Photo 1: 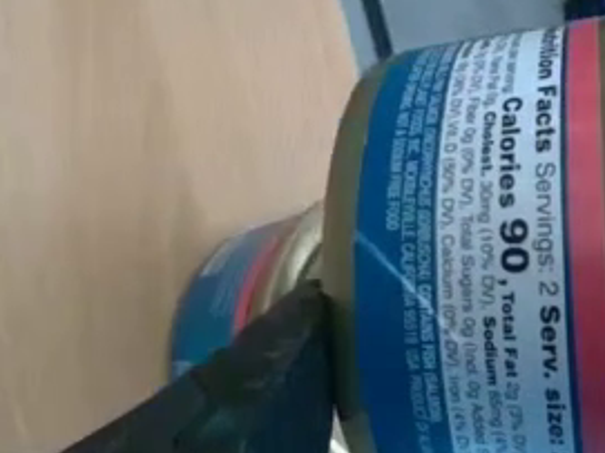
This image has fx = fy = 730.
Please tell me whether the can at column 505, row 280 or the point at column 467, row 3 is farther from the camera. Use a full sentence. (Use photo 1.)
Of the pair the can at column 505, row 280 and the point at column 467, row 3, the one farther out is the point at column 467, row 3.
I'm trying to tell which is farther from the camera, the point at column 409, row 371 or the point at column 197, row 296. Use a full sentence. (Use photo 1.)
In terms of distance to the camera, between the point at column 409, row 371 and the point at column 197, row 296 the larger belongs to the point at column 197, row 296.
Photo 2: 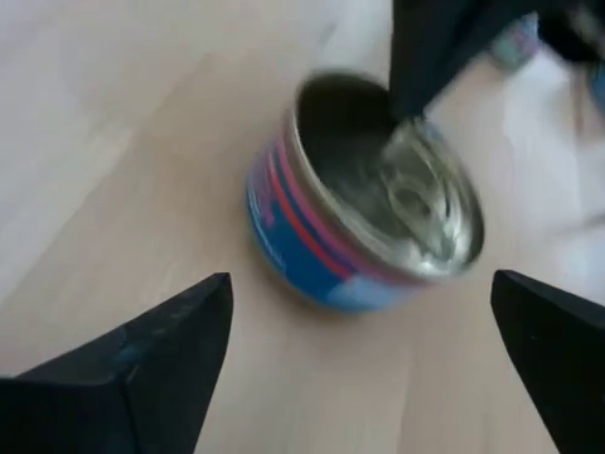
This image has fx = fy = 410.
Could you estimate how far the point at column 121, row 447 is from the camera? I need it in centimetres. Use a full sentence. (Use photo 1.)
The point at column 121, row 447 appears at a camera distance of 6.5 cm.
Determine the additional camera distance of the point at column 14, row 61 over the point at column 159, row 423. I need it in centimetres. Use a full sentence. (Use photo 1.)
The distance from the camera to the point at column 14, row 61 exceeds that to the point at column 159, row 423 by 10.7 cm.
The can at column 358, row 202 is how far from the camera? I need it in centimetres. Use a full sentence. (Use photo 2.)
The picture puts the can at column 358, row 202 at a depth of 13.5 cm.
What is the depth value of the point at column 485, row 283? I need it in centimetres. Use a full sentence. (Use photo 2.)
The point at column 485, row 283 sits 22.4 cm from the camera.
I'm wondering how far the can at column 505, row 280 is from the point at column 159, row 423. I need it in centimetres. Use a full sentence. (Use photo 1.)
The distance separating the point at column 159, row 423 and the can at column 505, row 280 is roughly 3.9 cm.
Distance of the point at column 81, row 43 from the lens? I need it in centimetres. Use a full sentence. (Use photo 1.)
The point at column 81, row 43 sits 18.7 cm from the camera.
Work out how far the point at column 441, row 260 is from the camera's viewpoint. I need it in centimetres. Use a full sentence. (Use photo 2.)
The z-distance from the camera to the point at column 441, row 260 is 14.3 cm.
